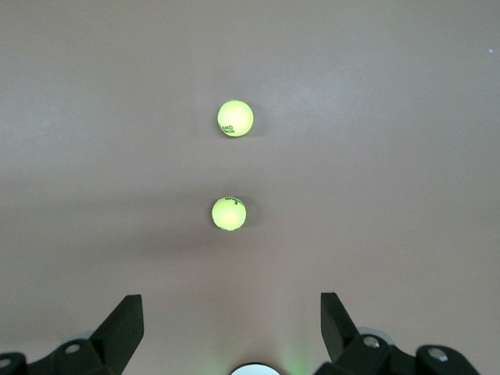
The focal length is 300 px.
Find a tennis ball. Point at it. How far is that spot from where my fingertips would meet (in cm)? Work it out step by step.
Where the fingertips would meet: pixel (231, 298), depth ~ 16.4 cm
Tennis ball: pixel (235, 117), depth ~ 55.4 cm
Ahead = object depth - fingertip depth = 55.4 - 16.4 = 39.0 cm
Right of the fingertips ~ -1.9 cm
Down from the fingertips ~ -19.0 cm
Distance = sqrt(ahead**2 + right**2 + down**2) = sqrt(39.0**2 + (-1.9)**2 + (-19.0)**2) = 43.4 cm
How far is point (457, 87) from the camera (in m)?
0.600
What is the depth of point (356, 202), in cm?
64.2
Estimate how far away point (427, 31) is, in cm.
58.1
